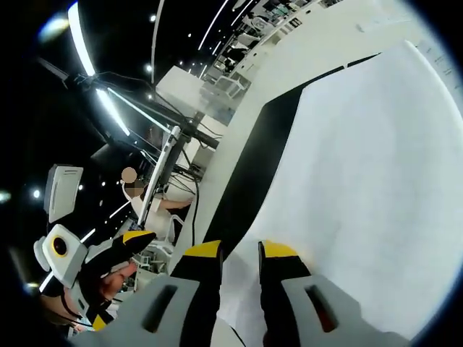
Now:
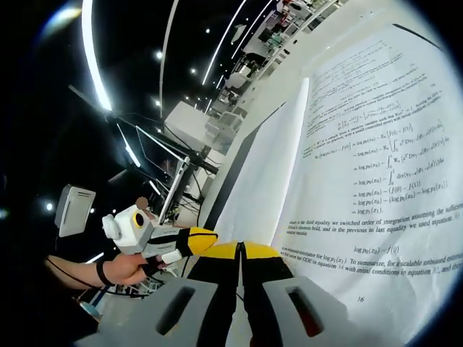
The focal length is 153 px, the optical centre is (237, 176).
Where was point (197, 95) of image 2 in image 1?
[191, 61]
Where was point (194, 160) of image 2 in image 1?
[187, 130]
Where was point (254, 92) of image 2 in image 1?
[255, 58]
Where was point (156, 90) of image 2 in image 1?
[148, 54]
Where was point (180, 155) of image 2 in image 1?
[169, 124]
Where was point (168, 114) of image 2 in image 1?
[159, 79]
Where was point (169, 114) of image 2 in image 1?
[161, 79]
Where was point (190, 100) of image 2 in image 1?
[184, 65]
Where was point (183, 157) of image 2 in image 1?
[171, 128]
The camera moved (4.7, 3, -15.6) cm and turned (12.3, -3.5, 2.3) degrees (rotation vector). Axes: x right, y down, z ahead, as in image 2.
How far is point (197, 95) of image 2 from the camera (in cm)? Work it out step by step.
Match in image 1: (191, 61)
Lens distortion: too large to triangulate
Depth ≈ 451.1 cm
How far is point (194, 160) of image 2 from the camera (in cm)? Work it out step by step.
Match in image 1: (187, 130)
Lens distortion: small
Without the rotation = (187, 130) rotated by (-12.3, 3.5, -2.3) degrees = (198, 166)
Parallax in y = 166 - 160 = 6 px, too small to triangulate
Depth ≈ 61.3 cm
